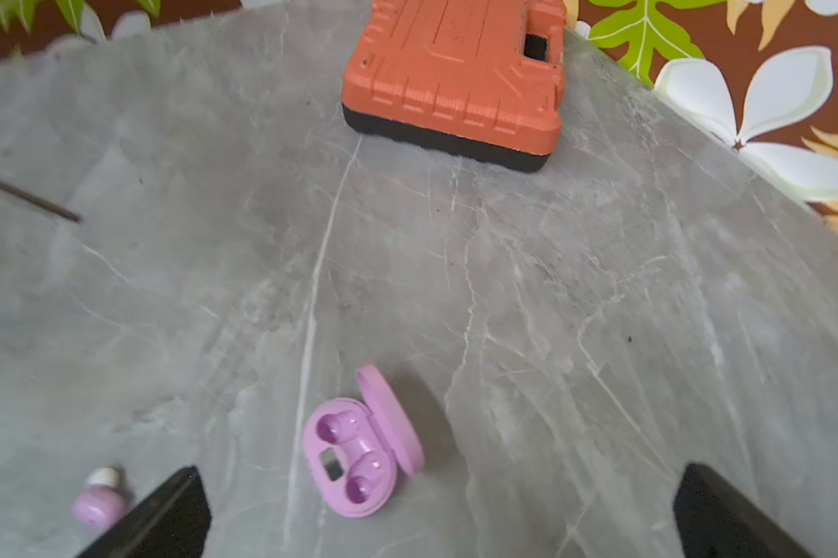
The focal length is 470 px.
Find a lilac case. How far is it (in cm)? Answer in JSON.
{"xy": [361, 442], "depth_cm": 25.7}
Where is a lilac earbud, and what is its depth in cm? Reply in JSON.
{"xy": [102, 502], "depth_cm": 23.0}
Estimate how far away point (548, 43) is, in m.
0.489
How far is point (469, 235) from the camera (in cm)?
37.5
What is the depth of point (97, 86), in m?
0.420
